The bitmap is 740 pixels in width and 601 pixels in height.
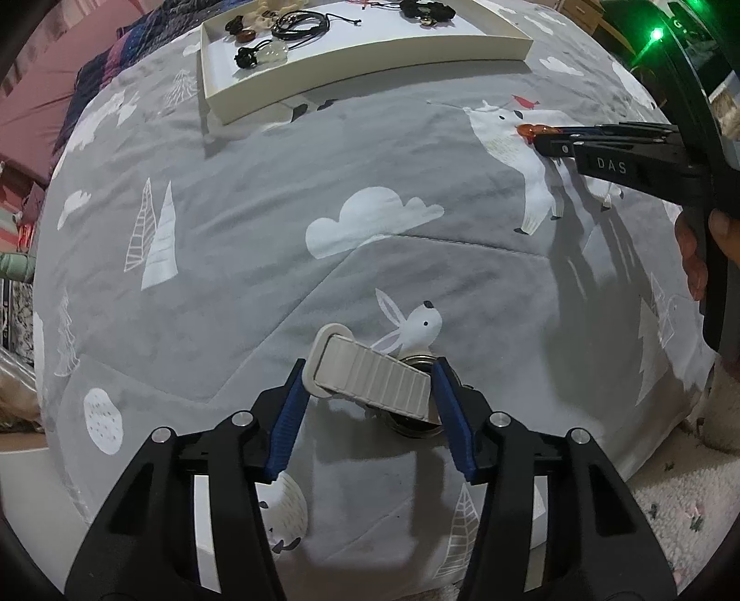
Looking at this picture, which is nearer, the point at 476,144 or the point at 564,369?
the point at 564,369

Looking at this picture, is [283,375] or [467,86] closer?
[283,375]

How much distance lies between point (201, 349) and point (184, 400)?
0.118ft

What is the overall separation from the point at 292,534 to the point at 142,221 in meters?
0.241

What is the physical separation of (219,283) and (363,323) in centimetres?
8.9

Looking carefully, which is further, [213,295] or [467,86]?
[467,86]

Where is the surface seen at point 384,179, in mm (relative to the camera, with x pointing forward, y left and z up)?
(166, -9, 71)

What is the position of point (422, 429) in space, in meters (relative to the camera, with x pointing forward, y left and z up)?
(0.132, -0.027, -0.068)

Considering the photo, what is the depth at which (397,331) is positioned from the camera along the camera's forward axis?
14.9 cm

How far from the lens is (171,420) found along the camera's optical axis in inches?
5.37

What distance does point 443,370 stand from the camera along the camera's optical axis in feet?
0.353

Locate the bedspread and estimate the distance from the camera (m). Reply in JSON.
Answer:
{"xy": [231, 277], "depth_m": 0.154}

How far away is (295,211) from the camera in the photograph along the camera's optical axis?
0.162 meters

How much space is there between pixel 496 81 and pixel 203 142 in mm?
264

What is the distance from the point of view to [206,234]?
0.159 m

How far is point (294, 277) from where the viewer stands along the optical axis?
0.507ft

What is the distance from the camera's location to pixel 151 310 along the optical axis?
149 mm

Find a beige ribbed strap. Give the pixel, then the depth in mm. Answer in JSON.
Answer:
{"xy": [370, 377], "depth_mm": 101}

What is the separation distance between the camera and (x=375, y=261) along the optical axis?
0.513 feet
